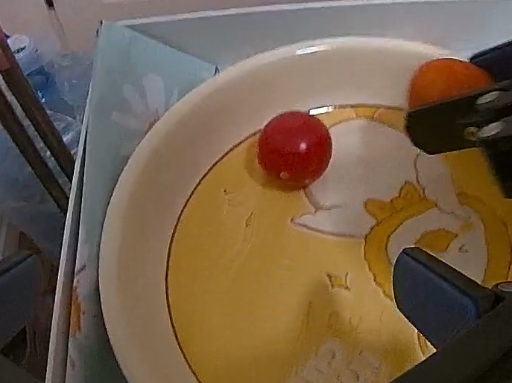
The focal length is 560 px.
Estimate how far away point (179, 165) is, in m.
0.234
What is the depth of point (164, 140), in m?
0.229
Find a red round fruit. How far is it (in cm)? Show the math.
Position in the image: (292, 142)
Endpoints: (263, 128), (326, 168)
Span in pixels = √((326 − 263)² + (168 − 128)²) = 75 px
Actual span ≈ 3.1 cm
Distance = focal length × actual span / span in pixels = 560 × 3.1 / 75 = 23.1 cm
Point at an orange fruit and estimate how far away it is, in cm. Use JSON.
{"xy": [462, 75], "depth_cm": 19.7}
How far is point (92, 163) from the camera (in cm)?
21.4
